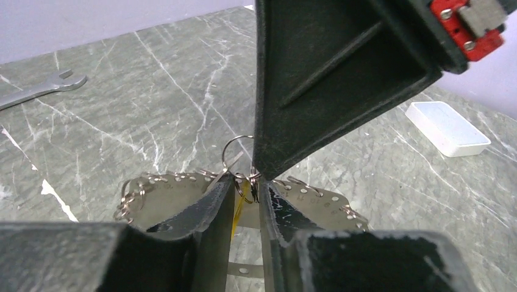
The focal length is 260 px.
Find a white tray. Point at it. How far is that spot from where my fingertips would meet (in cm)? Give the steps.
Where the fingertips would meet: pixel (247, 178), depth ≈ 14.9 cm
White tray: pixel (448, 128), depth ≈ 38.5 cm
Ahead = object depth - fingertip depth = 38.5 - 14.9 = 23.6 cm
Right of the fingertips ≈ 28.7 cm
Down from the fingertips ≈ -4.7 cm
Total distance = sqrt(ahead^2 + right^2 + down^2) = sqrt(23.6^2 + 28.7^2 + (-4.7)^2) = 37.5 cm
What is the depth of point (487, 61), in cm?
49.8
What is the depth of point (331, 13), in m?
0.09
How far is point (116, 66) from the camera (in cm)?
43.8
